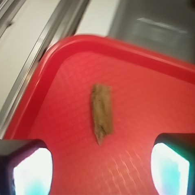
Question: distance from camera to the wood chip at x=102, y=111?
Answer: Maybe 0.155 meters.

Question: From the camera, how far is pixel x=0, y=73?
Answer: It's roughly 0.185 meters from the lens.

Question: Which is at less depth: pixel x=62, y=127 or pixel x=171, y=24?
Answer: Pixel x=62, y=127 is in front.

Question: At what distance from the camera does pixel x=72, y=89 appear?
Answer: Close to 0.167 meters.

Question: So how far away from us is pixel x=179, y=103 in this picture?
Answer: It's roughly 0.166 meters from the lens.

Question: camera to pixel x=70, y=119 distance pls
Answer: The camera is 0.158 meters from pixel x=70, y=119.

Question: Report the depth value at pixel x=114, y=82.
Answer: 0.171 meters from the camera.

